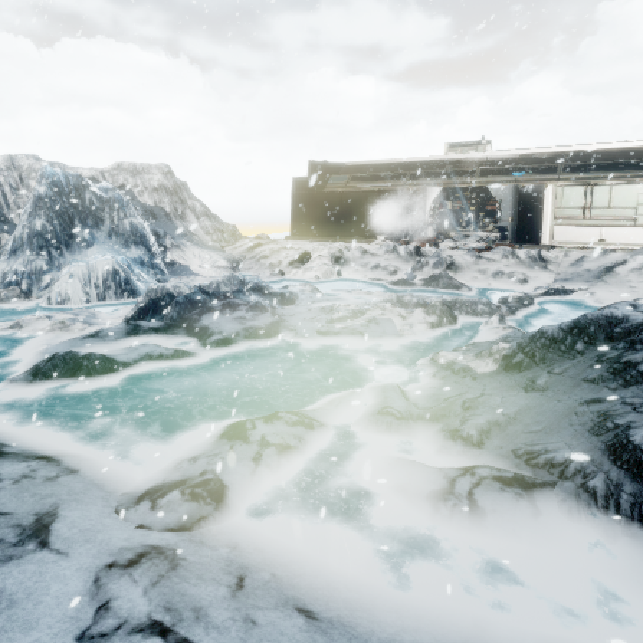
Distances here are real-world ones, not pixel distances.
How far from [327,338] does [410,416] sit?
4.37 meters

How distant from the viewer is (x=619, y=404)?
6.47 metres

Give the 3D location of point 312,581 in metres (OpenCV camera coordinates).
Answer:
(-0.10, 2.36, 4.49)

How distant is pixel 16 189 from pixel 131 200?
17.9 feet

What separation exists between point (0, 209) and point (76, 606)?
2235 cm

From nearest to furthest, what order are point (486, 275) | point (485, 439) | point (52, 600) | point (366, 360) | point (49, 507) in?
1. point (52, 600)
2. point (49, 507)
3. point (485, 439)
4. point (366, 360)
5. point (486, 275)

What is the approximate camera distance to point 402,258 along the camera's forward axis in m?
20.6

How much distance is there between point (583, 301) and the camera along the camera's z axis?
1550 cm

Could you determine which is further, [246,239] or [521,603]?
[246,239]

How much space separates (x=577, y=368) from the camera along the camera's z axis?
7.58 meters

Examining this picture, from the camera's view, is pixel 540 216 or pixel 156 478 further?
pixel 540 216

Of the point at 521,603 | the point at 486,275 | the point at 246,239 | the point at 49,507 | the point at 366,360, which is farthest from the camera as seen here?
the point at 246,239

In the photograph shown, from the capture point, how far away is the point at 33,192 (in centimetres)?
1967

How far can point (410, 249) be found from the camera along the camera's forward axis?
68.0ft

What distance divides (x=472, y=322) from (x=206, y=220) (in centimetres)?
1763

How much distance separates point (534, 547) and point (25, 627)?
4638 millimetres

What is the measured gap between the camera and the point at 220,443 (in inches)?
259

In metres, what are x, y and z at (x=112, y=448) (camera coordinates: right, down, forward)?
(-3.12, 1.86, 6.90)

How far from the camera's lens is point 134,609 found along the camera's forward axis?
12.4 feet

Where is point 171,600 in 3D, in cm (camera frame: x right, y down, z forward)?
(-122, 222, 389)

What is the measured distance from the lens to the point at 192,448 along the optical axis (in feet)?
21.9

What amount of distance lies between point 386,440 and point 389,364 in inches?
122

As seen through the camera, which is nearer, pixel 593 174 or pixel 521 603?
pixel 521 603
